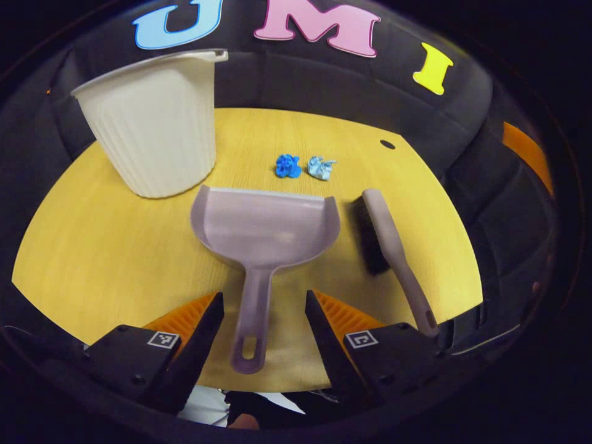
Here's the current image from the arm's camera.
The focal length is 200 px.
(1) Pick the nearer of the wooden desktop at pixel (115,258) and the spot at (208,366).
(A) the spot at (208,366) (B) the wooden desktop at pixel (115,258)
Solution: A
(2) Depth to the spot at (388,186), please.
(A) 16.3 cm (B) 75.2 cm (C) 7.6 cm (D) 35.0 cm
Solution: D
(3) Is the spot at (260,178) less than 50 cm away from where the picture was taken?
(A) No (B) Yes
Solution: B
(4) Depth estimate for the spot at (271,143), please.
(A) 36.6 cm (B) 20.6 cm
Solution: A
(5) Nearer to camera: the spot at (322,172), or the spot at (345,276)?
(A) the spot at (345,276) (B) the spot at (322,172)
Solution: A
(6) the depth at the spot at (386,283)?
(A) 22.9 cm (B) 43.9 cm
Solution: A
(7) The wooden desktop at pixel (115,258) and the spot at (322,172): distance?
(A) 10.8 cm (B) 6.1 cm (C) 19.2 cm (D) 33.9 cm
Solution: D
